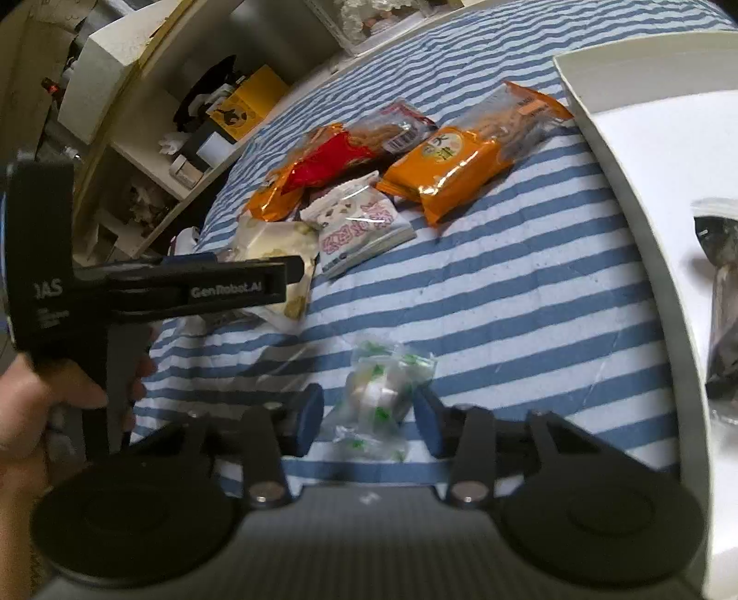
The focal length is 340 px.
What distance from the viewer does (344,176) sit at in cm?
25.9

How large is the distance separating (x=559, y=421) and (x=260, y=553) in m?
0.08

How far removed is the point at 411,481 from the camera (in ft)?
0.46

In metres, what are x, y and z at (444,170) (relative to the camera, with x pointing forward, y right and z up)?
(0.183, 0.043, 0.082)

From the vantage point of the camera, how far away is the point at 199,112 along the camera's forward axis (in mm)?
617

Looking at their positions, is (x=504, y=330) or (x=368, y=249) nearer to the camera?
(x=504, y=330)

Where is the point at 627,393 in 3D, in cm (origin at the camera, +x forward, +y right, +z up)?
(10.7, 10.4, -3.3)

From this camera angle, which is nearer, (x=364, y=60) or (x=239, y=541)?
(x=239, y=541)

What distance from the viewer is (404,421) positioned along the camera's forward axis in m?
0.15

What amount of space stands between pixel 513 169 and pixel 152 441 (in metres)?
0.22

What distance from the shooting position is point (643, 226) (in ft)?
0.32

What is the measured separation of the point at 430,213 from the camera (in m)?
0.19

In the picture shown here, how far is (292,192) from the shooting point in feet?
0.94

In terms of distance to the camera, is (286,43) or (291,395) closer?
(291,395)

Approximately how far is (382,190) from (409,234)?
0.04 m

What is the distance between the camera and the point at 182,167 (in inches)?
25.61

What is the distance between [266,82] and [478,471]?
80.2 cm
